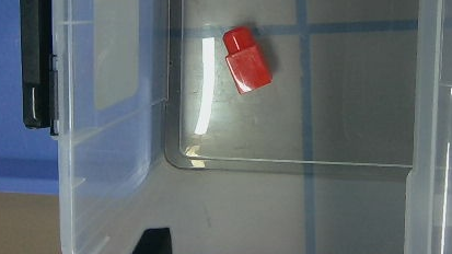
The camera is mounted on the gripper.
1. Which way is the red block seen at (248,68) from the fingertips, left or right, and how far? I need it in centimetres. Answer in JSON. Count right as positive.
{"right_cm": -4.6}
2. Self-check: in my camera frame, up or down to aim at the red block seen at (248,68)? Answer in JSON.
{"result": "up"}
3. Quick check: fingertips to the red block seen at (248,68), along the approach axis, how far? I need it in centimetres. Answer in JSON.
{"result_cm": 29.6}
